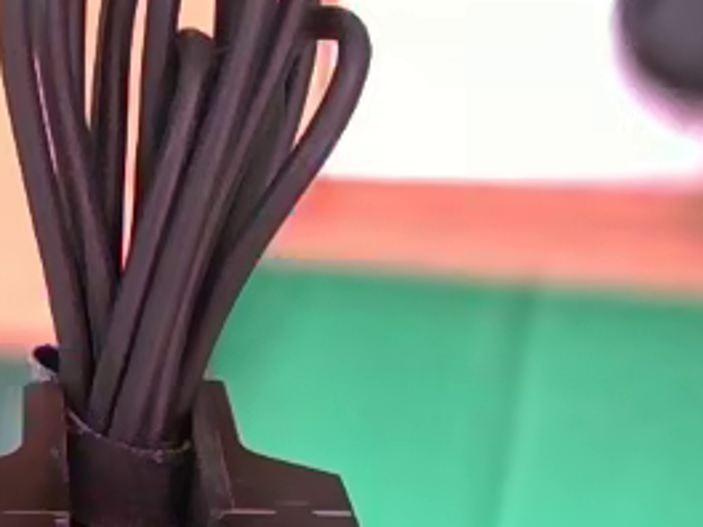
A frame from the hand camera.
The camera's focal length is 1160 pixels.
Operator: The spot at pixel (352, 299) or the spot at pixel (166, 299): which one is farther away from the camera? Tell me briefly.
Robot: My answer is the spot at pixel (352, 299).
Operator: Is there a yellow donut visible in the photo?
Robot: No, there is no yellow donut visible in the photo.
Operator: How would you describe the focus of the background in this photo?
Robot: Blurred and out of focus
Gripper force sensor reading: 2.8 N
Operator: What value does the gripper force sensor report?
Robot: 2.8 N
Operator: If you measured from the camera, would the spot at pixel (645, 110) or the coil @ (158, 147) be closer? Tell me briefly.
Robot: Looks like the coil @ (158, 147).
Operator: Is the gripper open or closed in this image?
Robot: Closed around an object
